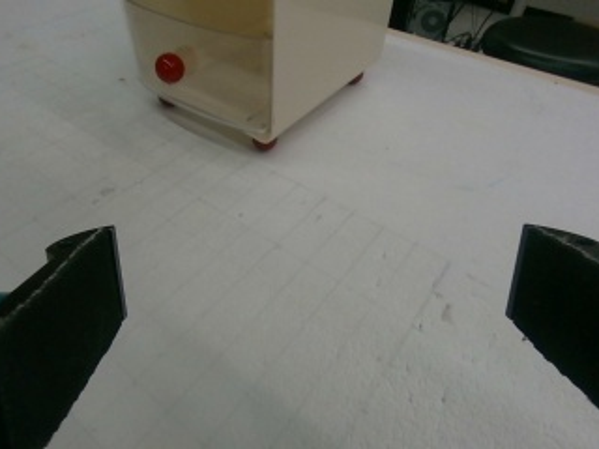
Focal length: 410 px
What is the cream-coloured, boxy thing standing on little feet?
It is a small cabinet with a drawer in the front.

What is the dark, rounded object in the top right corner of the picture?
It looks like the black padded seat of a stool or chair.

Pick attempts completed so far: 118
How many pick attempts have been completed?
So far, 118 pick attempts have been completed.

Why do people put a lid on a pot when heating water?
A lid keeps heat and steam in, so the water boils faster.

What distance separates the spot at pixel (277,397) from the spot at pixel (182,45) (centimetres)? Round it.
20 centimetres

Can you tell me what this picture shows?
A robot gripper's two dark fingers are open over a scuffed white tabletop, with a small drawer unit standing further back.

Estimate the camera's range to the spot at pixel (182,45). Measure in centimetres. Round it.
24 centimetres

